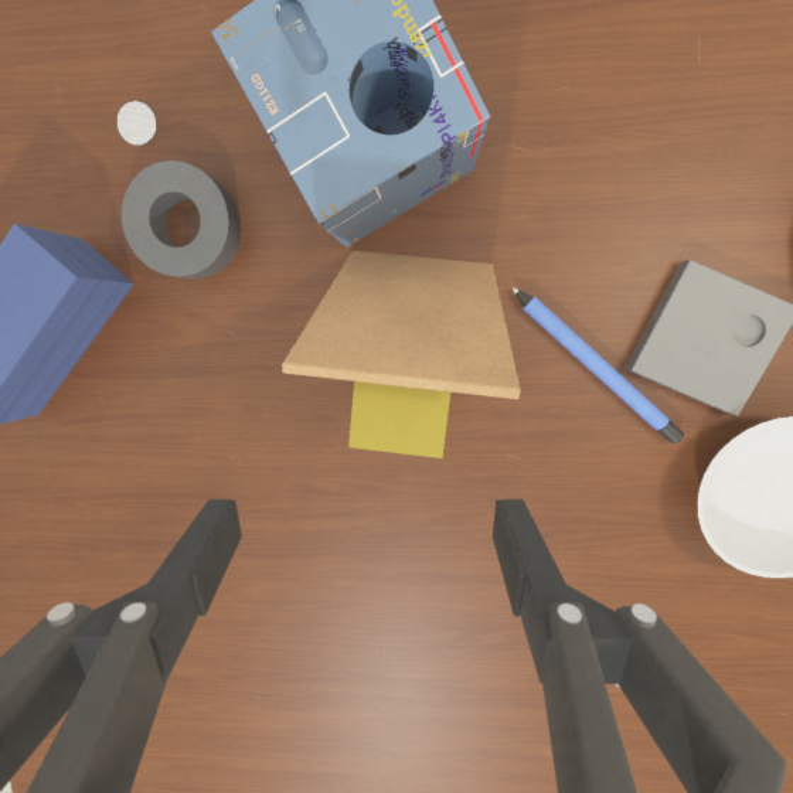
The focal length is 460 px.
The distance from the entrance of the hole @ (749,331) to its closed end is 0.4 centimetres.
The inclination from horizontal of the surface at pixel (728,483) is 1°.
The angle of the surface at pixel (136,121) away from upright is 90°.
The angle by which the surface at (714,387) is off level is 0°.
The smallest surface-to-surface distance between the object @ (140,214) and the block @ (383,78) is 4.8 centimetres.
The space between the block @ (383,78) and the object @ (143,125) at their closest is 7.1 centimetres.
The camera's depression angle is 79°.
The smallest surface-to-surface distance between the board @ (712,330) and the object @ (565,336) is 0.5 centimetres.
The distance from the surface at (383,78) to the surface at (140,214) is 16.2 centimetres.
